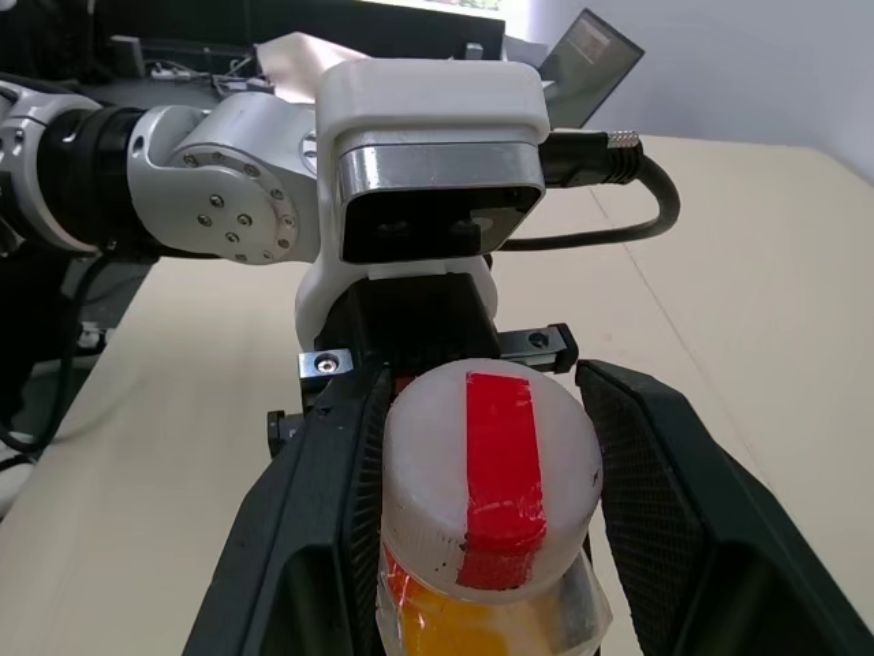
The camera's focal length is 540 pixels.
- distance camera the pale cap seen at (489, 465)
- 79 millimetres
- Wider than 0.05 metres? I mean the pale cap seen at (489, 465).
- nope
